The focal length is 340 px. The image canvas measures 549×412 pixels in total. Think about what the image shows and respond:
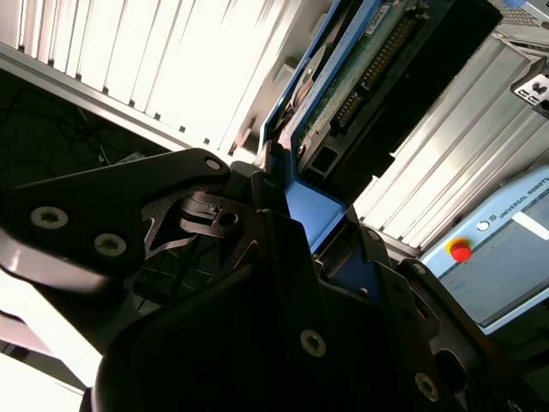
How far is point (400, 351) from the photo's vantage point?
0.255 feet

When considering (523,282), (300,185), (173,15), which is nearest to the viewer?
(300,185)

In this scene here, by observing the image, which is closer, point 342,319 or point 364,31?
point 342,319

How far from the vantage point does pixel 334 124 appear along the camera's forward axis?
4.83 inches

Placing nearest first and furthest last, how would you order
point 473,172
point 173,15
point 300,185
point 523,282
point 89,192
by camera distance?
1. point 89,192
2. point 300,185
3. point 173,15
4. point 473,172
5. point 523,282

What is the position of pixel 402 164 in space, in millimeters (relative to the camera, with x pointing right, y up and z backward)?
(194, 60, -509)

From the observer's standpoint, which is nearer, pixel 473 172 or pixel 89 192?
pixel 89 192

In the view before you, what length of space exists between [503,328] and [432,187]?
1813 millimetres

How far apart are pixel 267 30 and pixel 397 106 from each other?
0.372 meters

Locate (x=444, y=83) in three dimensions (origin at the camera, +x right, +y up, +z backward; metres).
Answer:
(0.054, 0.038, -0.106)

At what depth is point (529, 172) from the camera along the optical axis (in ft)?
1.542

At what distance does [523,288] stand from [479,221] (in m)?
0.185

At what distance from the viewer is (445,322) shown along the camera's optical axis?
0.108 metres

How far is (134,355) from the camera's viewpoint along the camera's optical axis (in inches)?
2.26

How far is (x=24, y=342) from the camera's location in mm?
78

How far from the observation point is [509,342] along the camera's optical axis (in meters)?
1.889

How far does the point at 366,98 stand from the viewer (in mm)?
115

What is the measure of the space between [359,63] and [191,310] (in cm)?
10.0

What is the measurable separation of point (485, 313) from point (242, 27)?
0.628 m

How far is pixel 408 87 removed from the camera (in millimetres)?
108

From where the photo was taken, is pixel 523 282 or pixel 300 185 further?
pixel 523 282

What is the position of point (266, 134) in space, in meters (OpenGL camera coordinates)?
(-0.005, 0.045, -0.220)

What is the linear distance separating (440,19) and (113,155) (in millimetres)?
1536
